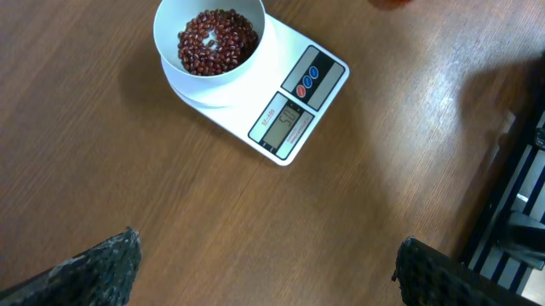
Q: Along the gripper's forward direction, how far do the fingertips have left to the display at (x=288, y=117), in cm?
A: Along where the gripper points, the separation between its tips and the display at (x=288, y=117) is 25.2 cm.
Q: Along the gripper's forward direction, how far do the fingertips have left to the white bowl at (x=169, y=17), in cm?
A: Along where the gripper points, the separation between its tips and the white bowl at (x=169, y=17) is 27.1 cm.
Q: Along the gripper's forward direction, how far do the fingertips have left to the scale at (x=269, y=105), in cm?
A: Along where the gripper points, the separation between its tips and the scale at (x=269, y=105) is 25.8 cm.
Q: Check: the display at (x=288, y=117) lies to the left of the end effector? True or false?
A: False.
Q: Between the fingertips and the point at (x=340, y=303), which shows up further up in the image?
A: The fingertips are further up in the image.
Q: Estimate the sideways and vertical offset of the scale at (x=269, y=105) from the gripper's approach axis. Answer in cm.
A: The sideways and vertical offset from the gripper's axis to the scale at (x=269, y=105) is 0.4 cm left and 2.4 cm down.
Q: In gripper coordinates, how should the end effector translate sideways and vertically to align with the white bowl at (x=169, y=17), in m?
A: The alignment correction needed for the white bowl at (x=169, y=17) in the end effector's frame is 0.116 m left and 0.074 m up.
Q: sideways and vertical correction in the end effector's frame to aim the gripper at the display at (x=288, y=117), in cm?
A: The in-plane displacement from the gripper axis to the display at (x=288, y=117) amounts to 1.9 cm right and 3.8 cm down.
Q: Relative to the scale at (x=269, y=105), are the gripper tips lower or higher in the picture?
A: In the picture, the gripper tips appear lower than the scale at (x=269, y=105).
